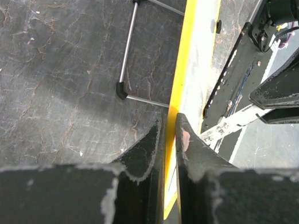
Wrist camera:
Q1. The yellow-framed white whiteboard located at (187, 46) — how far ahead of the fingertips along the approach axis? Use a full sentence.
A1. The approach-axis offset between the TCP and the yellow-framed white whiteboard located at (187, 46) is 34 millimeters.

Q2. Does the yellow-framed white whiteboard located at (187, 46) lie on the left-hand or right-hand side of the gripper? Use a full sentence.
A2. With the gripper as reference, the yellow-framed white whiteboard located at (187, 46) sits to the right.

